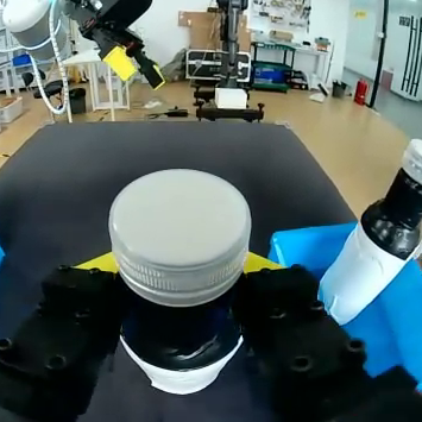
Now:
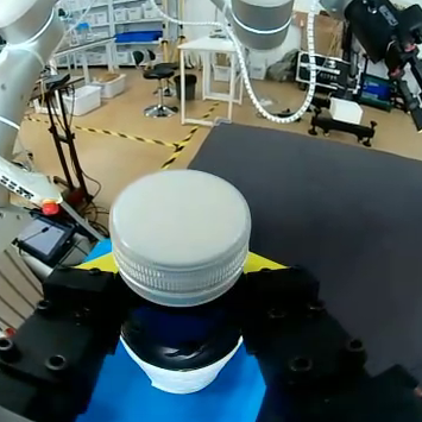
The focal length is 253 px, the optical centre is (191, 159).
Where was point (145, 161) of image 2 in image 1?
hidden
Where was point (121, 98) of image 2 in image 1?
[20, 120]
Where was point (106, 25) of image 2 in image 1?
[3, 50]
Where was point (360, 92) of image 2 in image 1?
[253, 79]
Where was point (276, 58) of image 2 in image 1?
[167, 61]
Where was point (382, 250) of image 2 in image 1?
hidden
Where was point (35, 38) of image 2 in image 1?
out of view
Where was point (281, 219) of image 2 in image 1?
[50, 186]
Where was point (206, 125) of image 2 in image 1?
hidden
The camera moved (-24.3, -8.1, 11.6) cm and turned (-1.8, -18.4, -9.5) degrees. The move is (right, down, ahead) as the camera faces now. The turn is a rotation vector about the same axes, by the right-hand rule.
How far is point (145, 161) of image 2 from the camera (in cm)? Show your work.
Same point in image 1: hidden, so can't triangulate
Depth by eye ≈ 178.4 cm
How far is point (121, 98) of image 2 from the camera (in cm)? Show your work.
Same point in image 1: (20, 120)
Lens distortion: too large to triangulate
Depth by eye ≈ 290.3 cm
